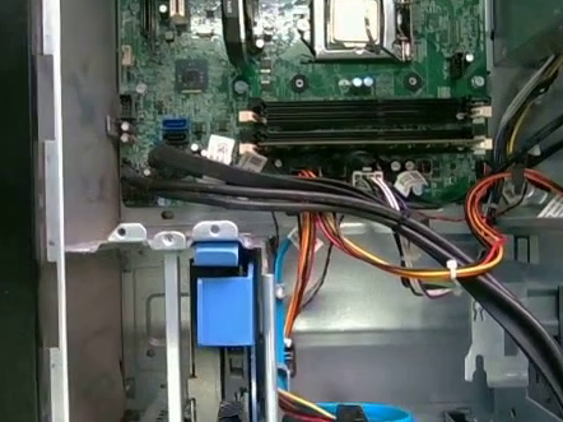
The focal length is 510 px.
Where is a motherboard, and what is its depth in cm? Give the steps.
Pixel: (292, 42)
Opposite edges: (119, 57), (485, 57)
Size in pixels = 485 - 119 = 366 px
Actual size ≈ 24.4 cm
Depth = focal length · actual size / size in pixels = 510 · 24.4 / 366 = 34.0 cm
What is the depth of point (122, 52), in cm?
33.3
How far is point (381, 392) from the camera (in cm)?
34.8
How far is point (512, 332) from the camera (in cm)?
23.9
